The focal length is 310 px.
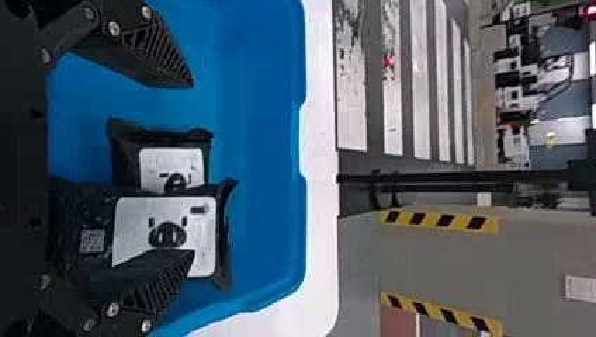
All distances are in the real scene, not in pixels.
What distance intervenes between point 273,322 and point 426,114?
11.629 ft

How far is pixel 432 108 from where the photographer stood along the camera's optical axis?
145.24 inches

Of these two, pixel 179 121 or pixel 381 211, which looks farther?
pixel 381 211

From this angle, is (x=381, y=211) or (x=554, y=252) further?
(x=381, y=211)

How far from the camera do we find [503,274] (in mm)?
1816

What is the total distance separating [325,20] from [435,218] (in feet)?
6.374

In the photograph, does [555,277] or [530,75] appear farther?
[530,75]

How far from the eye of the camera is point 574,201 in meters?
5.134

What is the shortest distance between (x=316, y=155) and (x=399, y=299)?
2.150 m

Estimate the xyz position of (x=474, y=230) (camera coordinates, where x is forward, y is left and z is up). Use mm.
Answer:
(1934, -1099, -408)

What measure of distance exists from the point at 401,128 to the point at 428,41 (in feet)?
4.915

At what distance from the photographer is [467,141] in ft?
17.443

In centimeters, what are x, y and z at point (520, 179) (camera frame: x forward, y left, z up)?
(117.0, -84.6, -4.6)

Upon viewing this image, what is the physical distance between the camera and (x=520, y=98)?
20.338ft

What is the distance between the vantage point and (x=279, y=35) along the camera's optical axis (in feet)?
1.108

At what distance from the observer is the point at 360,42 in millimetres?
2280

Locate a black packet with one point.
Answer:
(165, 226)

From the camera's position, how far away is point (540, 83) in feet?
19.665
